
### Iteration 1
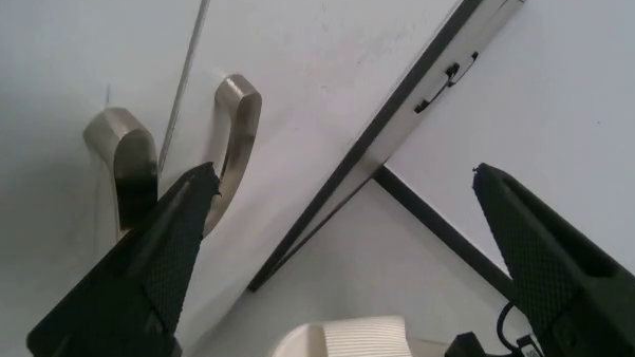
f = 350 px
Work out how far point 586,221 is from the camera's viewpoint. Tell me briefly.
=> Point 586,221 sits 954mm from the camera.
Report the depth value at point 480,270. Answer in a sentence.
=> As far as I can tell, point 480,270 is 1081mm from the camera.
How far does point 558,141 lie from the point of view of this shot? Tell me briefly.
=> The distance from the camera to point 558,141 is 911mm.

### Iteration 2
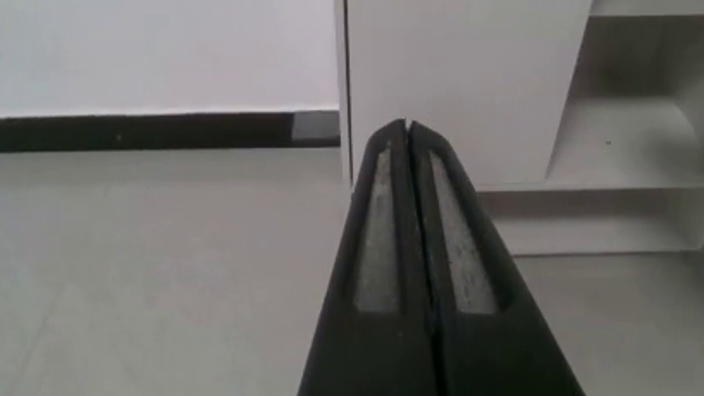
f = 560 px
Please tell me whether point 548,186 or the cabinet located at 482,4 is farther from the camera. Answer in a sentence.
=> Between point 548,186 and the cabinet located at 482,4, the one lying at greater depth is point 548,186.
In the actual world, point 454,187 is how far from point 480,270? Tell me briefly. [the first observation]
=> The estimated distance from point 480,270 to point 454,187 is 281mm.
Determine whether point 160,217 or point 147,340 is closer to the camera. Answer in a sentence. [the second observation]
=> From the camera's viewpoint, the closer of point 160,217 and point 147,340 is point 147,340.
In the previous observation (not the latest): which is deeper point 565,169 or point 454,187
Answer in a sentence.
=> Between point 565,169 and point 454,187, the greater distance from the camera belongs to point 454,187.
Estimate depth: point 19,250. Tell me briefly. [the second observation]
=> Point 19,250 is at a depth of 779mm.
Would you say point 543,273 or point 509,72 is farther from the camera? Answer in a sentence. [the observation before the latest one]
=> Of the pair point 543,273 and point 509,72, the one farther out is point 509,72.
